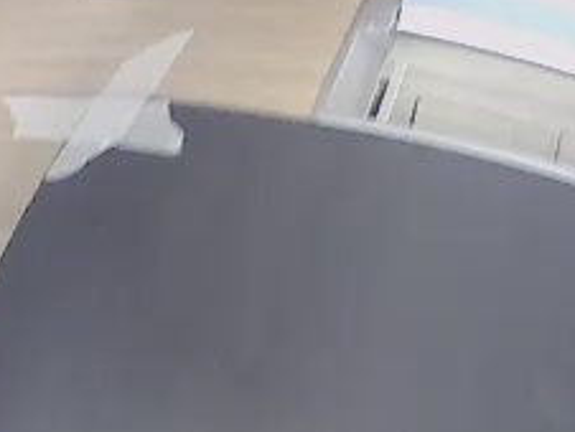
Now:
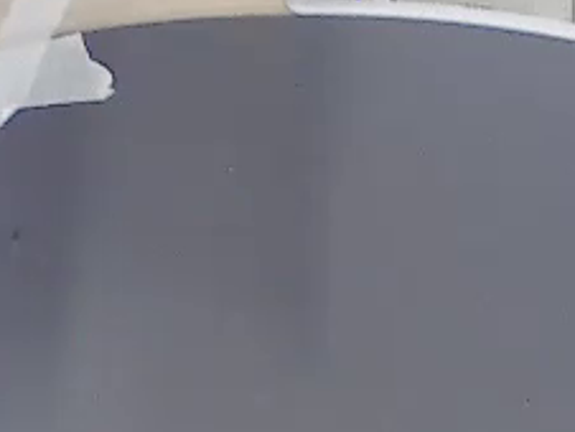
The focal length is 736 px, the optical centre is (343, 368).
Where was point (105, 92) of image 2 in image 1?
[177, 149]
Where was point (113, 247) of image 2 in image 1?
[158, 251]
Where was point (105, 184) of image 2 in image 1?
[162, 210]
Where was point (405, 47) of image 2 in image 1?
[386, 157]
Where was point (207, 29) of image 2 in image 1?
[254, 121]
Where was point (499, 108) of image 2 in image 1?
[441, 207]
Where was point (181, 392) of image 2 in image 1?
[180, 349]
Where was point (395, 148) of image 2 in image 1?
[360, 223]
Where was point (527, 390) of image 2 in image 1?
[414, 392]
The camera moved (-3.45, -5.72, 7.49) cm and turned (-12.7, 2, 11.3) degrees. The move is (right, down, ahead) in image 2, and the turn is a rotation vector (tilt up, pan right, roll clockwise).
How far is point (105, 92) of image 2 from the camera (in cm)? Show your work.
Same point in image 1: (177, 149)
Lens distortion: too large to triangulate
Estimated depth ≈ 19.5 cm
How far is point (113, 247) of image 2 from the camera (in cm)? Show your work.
Same point in image 1: (158, 251)
Lens distortion: too large to triangulate
Estimated depth ≈ 18.6 cm
